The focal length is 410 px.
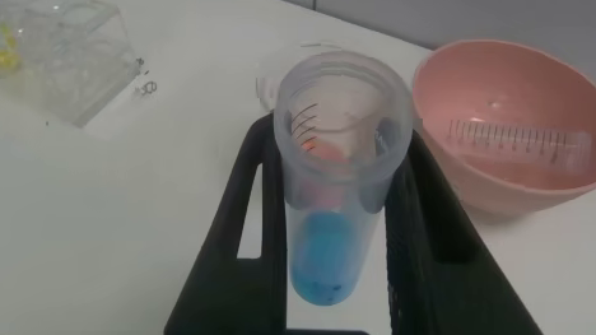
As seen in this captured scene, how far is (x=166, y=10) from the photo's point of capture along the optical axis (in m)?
0.459

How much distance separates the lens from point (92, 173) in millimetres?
331

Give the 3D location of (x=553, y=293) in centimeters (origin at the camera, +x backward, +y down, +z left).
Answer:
(-29.3, 8.9, -18.0)

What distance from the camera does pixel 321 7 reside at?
46.4 cm

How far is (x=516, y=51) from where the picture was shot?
1.095ft

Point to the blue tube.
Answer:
[331, 240]

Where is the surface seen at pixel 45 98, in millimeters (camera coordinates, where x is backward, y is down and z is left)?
(-373, -63, 231)

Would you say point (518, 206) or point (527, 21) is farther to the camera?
point (527, 21)

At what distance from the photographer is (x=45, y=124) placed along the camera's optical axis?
0.357 meters

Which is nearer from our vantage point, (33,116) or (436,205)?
(436,205)

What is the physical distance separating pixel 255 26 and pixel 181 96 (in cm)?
12.6

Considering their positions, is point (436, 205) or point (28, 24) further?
point (28, 24)

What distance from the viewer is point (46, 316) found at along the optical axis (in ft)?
0.883

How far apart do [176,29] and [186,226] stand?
23.7 cm

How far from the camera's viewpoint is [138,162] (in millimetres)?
339

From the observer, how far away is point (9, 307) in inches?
10.67

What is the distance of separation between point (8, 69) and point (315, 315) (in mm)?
350
